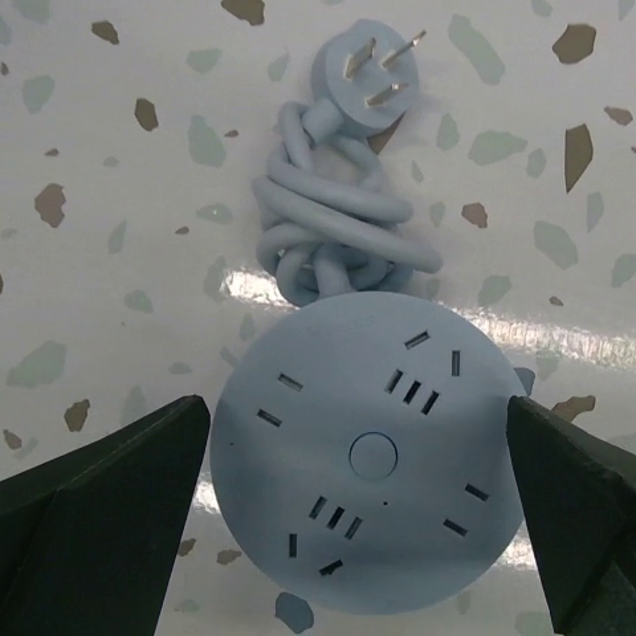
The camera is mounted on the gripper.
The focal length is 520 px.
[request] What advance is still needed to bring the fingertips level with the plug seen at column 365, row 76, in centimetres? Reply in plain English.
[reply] Looks like 10.3 cm.
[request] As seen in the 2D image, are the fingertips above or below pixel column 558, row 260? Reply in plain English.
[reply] The fingertips appear below pixel column 558, row 260 in the 2D image.
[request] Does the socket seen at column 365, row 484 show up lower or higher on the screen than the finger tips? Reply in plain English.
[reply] The socket seen at column 365, row 484 is lower in the picture.
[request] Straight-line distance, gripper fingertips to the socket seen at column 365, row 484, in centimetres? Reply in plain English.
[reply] About 2.6 cm from the socket seen at column 365, row 484.
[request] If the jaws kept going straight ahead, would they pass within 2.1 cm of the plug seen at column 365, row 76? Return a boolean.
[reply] False
